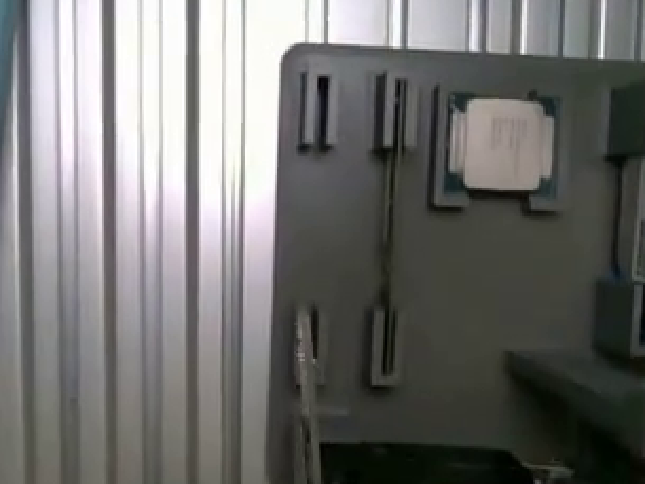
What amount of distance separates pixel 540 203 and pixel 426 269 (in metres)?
0.062

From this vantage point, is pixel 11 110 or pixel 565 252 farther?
pixel 565 252

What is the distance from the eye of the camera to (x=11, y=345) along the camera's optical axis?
38.5 centimetres

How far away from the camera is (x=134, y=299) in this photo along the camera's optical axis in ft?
1.293

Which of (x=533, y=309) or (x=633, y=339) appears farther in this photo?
(x=533, y=309)

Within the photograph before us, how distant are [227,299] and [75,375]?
3.23 inches

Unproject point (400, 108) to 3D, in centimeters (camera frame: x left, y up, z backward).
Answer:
(-3.5, 6.0, -38.9)

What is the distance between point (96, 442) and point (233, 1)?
22.2cm

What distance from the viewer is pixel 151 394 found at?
396mm

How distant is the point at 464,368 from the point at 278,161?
13.7cm

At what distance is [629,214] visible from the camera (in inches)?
15.96

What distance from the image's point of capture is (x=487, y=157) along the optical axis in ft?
1.306

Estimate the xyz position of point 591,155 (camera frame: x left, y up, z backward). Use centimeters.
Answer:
(-13.0, 4.2, -42.0)

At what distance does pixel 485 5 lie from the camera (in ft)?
1.377

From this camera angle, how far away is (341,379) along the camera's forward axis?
1.327ft

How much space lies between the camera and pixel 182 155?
39.7 centimetres
